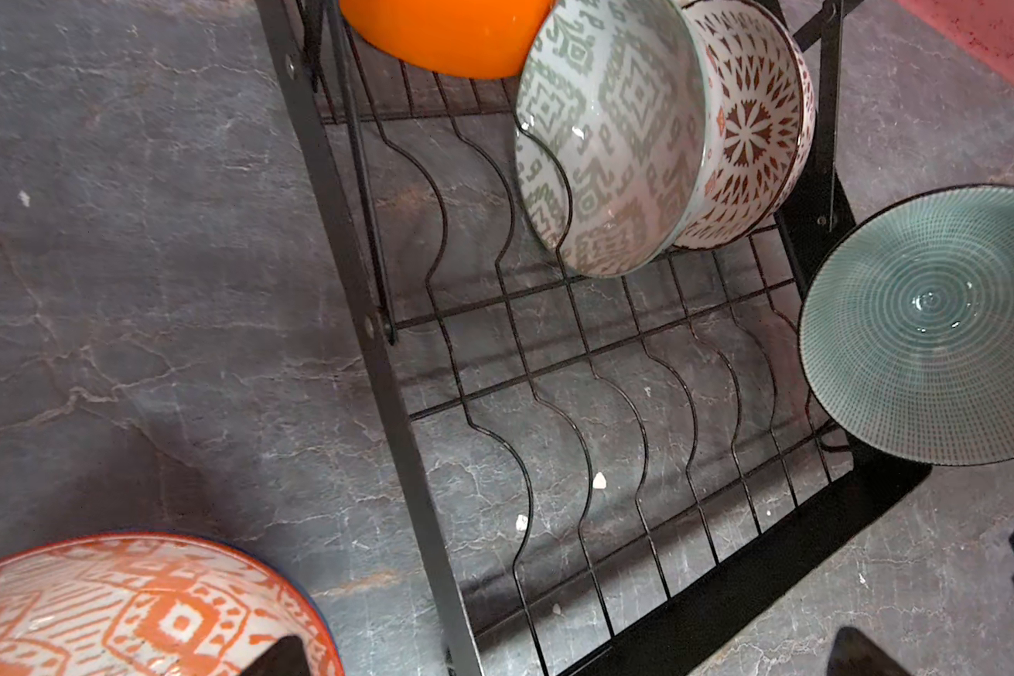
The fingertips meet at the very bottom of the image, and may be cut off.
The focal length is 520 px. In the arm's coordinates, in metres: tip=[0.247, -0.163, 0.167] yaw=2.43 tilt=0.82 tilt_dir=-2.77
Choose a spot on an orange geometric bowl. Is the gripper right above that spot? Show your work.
Orange geometric bowl: pixel (34, 674)
Spot straight below the gripper: (402, 567)
Gap right in the picture ≈ -0.109 m
Gap up in the picture ≈ -0.020 m
Picture right, in the arm's axes = (cos(yaw), sin(yaw)) = (cos(2.43), sin(2.43)) = (-0.757, 0.653)
Picture up, in the arm's axes = (-sin(yaw), cos(yaw)) = (-0.653, -0.757)
Move = gap right · picture right + gap up · picture up = -0.109 · (-0.757, 0.653) + (-0.020) · (-0.653, -0.757) = (0.096, -0.056) m
New position = tip + move = (0.247, -0.163) + (0.096, -0.056) = (0.343, -0.219) m
Distance to move = √(0.096² + (-0.056)²) = 0.111 m
Lined up (within 0.02 m)? 0.111 ≥ 0.02, so no
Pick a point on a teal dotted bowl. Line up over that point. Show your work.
Teal dotted bowl: pixel (958, 321)
Spot straight below the gripper: (402, 567)
Gap right in the picture ≈ 0.211 m
Gap up in the picture ≈ 0.098 m
Picture right, in the arm's axes = (cos(yaw), sin(yaw)) = (cos(2.43), sin(2.43)) = (-0.757, 0.653)
Picture up, in the arm's axes = (-sin(yaw), cos(yaw)) = (-0.653, -0.757)
Move = gap right · picture right + gap up · picture up = 0.211 · (-0.757, 0.653) + 0.098 · (-0.653, -0.757) = (-0.224, 0.064) m
New position = tip + move = (0.247, -0.163) + (-0.224, 0.064) = (0.023, -0.099) m
Distance to move = √((-0.224)² + 0.064²) = 0.233 m
Lined up already (within 0.02 m)? 0.233 ≥ 0.02, so no
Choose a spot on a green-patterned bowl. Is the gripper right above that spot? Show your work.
Green-patterned bowl: pixel (612, 128)
Spot straight below the gripper: (402, 567)
Gap right in the picture ≈ 0.088 m
Gap up in the picture ≈ 0.208 m
Picture right, in the arm's axes = (cos(yaw), sin(yaw)) = (cos(2.43), sin(2.43)) = (-0.757, 0.653)
Picture up, in the arm's axes = (-sin(yaw), cos(yaw)) = (-0.653, -0.757)
Move = gap right · picture right + gap up · picture up = 0.088 · (-0.757, 0.653) + 0.208 · (-0.653, -0.757) = (-0.202, -0.100) m
New position = tip + move = (0.247, -0.163) + (-0.202, -0.100) = (0.045, -0.263) m
Distance to move = √((-0.202)² + (-0.100)²) = 0.225 m
Lined up (within 0.02 m)? 0.225 ≥ 0.02, so no
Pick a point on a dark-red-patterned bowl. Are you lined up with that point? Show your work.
Dark-red-patterned bowl: pixel (757, 120)
Spot straight below the gripper: (402, 567)
Gap right in the picture ≈ 0.142 m
Gap up in the picture ≈ 0.197 m
Picture right, in the arm's axes = (cos(yaw), sin(yaw)) = (cos(2.43), sin(2.43)) = (-0.757, 0.653)
Picture up, in the arm's axes = (-sin(yaw), cos(yaw)) = (-0.653, -0.757)
Move = gap right · picture right + gap up · picture up = 0.142 · (-0.757, 0.653) + 0.197 · (-0.653, -0.757) = (-0.236, -0.056) m
New position = tip + move = (0.247, -0.163) + (-0.236, -0.056) = (0.011, -0.219) m
Distance to move = √((-0.236)² + (-0.056)²) = 0.243 m
Lined up (within 0.02 m)? 0.243 ≥ 0.02, so no
